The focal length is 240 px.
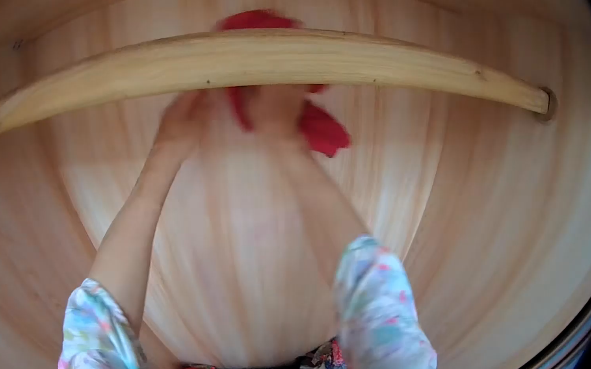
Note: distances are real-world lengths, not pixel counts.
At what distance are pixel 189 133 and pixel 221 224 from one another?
24.9cm

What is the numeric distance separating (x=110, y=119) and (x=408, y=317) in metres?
0.510

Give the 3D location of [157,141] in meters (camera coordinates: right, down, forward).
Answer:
(-0.163, -0.050, 0.253)

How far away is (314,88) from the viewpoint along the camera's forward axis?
35.4 cm

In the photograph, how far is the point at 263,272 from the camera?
1.853 ft

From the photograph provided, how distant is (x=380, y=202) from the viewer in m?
0.528

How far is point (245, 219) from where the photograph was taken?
47.1 centimetres

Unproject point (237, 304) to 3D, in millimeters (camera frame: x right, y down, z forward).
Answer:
(-152, 346, 619)

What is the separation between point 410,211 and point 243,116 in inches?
18.37

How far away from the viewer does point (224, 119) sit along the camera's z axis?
1.181 feet

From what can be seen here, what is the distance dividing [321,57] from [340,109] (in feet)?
0.963

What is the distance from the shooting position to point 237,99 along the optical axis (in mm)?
329

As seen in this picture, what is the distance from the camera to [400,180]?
1.676 feet

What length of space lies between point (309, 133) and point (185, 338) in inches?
32.46

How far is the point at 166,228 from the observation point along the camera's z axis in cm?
44.3

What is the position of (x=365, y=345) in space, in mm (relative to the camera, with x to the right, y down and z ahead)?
(68, 144, 177)

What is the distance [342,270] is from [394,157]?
32.1 cm

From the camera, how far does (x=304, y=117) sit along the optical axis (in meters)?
0.366
